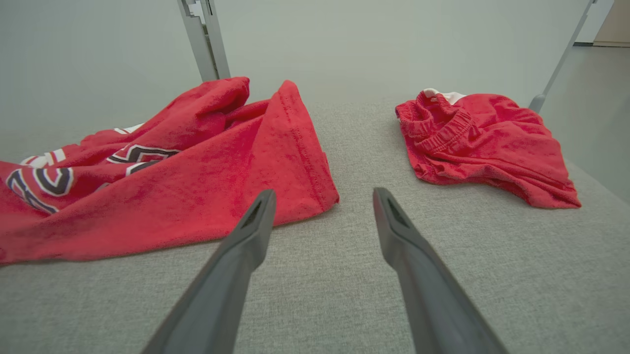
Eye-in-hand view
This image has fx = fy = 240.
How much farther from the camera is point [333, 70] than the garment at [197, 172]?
approximately 18.2 in

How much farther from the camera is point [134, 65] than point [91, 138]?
approximately 12.6 in

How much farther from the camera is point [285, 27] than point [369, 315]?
approximately 17.1 in

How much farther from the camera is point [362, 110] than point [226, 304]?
approximately 11.8 in

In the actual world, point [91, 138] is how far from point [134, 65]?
approximately 17.4 in

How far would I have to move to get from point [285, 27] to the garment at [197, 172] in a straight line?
approximately 20.8 in

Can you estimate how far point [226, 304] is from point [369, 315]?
approximately 4.5 in

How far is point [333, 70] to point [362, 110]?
approximately 13.7 in

